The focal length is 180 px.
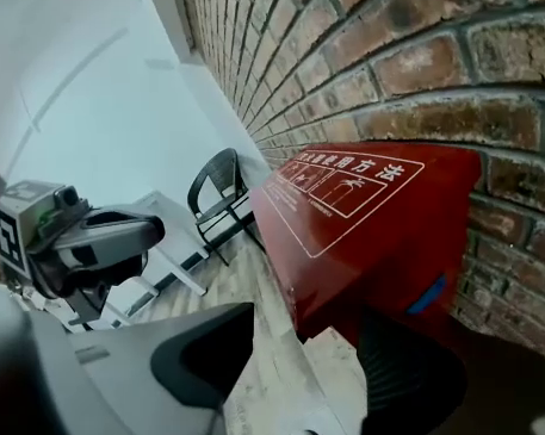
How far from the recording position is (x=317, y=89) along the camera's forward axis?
11.29 inches

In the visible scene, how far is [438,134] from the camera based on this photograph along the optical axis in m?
0.136

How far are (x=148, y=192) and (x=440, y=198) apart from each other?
176.8 centimetres

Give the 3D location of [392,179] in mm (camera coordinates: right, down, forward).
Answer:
(102, -33, 130)

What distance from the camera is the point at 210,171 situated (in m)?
1.387

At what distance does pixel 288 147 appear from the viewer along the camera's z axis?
2.215 ft

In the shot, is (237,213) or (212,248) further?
(237,213)

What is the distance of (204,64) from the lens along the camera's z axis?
1.080m

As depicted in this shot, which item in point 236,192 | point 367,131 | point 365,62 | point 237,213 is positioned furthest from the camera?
point 237,213

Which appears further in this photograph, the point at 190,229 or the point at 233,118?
the point at 190,229

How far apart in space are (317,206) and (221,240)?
65.10 inches

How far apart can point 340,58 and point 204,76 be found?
1.370 metres

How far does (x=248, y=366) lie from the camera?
2.007ft

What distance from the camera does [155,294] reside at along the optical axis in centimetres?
170.1

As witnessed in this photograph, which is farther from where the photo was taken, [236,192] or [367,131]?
[236,192]

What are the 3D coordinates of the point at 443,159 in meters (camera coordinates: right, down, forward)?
(0.139, -0.050, 0.104)

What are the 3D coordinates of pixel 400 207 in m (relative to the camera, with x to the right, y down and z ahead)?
(0.092, -0.007, 0.109)

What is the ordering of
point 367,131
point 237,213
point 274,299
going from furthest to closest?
point 237,213 > point 274,299 > point 367,131

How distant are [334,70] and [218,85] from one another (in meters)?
1.246

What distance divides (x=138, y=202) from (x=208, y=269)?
0.755 meters

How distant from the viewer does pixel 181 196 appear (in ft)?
4.838

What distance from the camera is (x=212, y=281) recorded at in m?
1.297

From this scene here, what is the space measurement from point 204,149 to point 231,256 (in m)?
0.874
